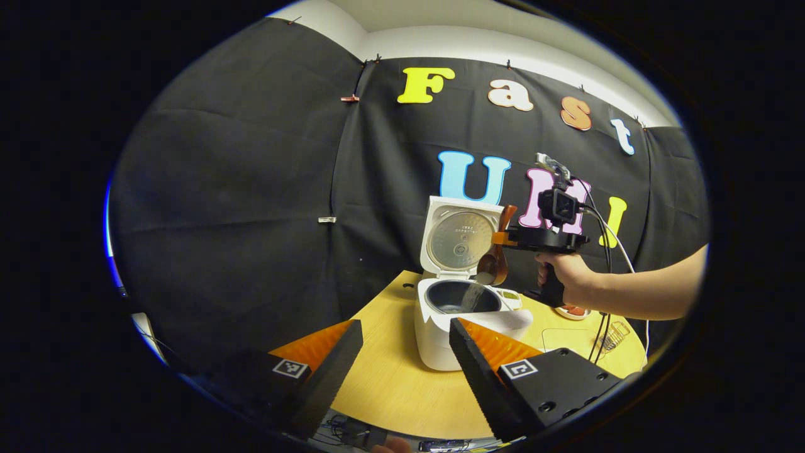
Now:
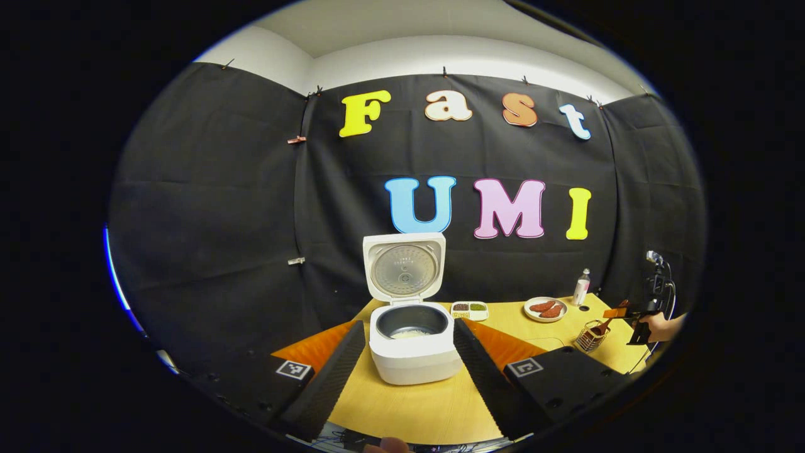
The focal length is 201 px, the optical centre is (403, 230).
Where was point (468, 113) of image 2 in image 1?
[529, 105]
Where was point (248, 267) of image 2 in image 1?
[273, 219]
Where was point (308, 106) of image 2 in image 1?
[365, 70]
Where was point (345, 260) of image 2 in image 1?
[380, 226]
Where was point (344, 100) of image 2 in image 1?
[406, 70]
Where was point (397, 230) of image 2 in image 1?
hidden
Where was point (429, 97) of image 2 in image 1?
[493, 83]
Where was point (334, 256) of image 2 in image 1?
[368, 220]
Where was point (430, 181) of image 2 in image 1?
[485, 160]
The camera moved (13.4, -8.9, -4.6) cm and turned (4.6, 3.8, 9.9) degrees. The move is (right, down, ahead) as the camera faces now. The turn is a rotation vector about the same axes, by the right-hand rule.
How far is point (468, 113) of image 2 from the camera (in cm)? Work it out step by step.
Match in image 1: (529, 105)
Lens distortion: too large to triangulate
Estimated depth ≈ 81.0 cm
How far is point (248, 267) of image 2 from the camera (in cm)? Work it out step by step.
Match in image 1: (273, 219)
Lens distortion: too large to triangulate
Estimated depth ≈ 67.7 cm
